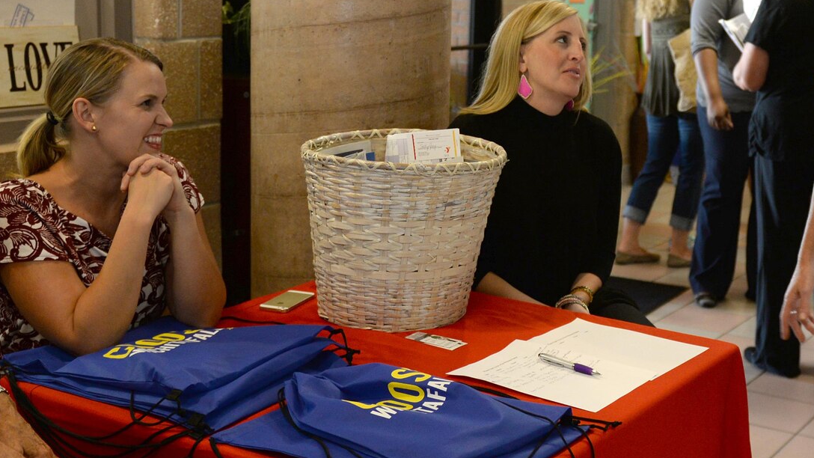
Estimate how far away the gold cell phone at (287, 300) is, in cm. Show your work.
Edges: (259, 307), (314, 295)
Actual size parallel to the image plane: about 10.3 cm
Apparent size = sqrt((314 - 259)^2 + (307 - 295)^2) = 56 px
Focal length: about 1260 px
Distance from the camera = focal length * actual size / apparent size = 1260 * 10.3 / 56 = 231.8 cm
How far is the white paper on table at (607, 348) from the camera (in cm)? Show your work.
Edges: (530, 341), (706, 350)
Actual size parallel to the image plane: about 28.6 cm
Apparent size = sqrt((706 - 530)^2 + (350 - 341)^2) = 176 px
Distance from the camera = focal length * actual size / apparent size = 1260 * 28.6 / 176 = 204.8 cm
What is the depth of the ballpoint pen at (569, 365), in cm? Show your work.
Edges: (538, 354), (598, 374)
Actual size parallel to the image plane: about 9.8 cm
Apparent size = sqrt((598 - 538)^2 + (374 - 354)^2) = 63 px
Distance from the camera = focal length * actual size / apparent size = 1260 * 9.8 / 63 = 196.0 cm
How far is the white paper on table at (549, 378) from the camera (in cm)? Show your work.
Edges: (449, 372), (654, 377)
Actual size parallel to the image plane: about 30.7 cm
Apparent size = sqrt((654 - 449)^2 + (377 - 372)^2) = 205 px
Distance from the camera = focal length * actual size / apparent size = 1260 * 30.7 / 205 = 188.7 cm
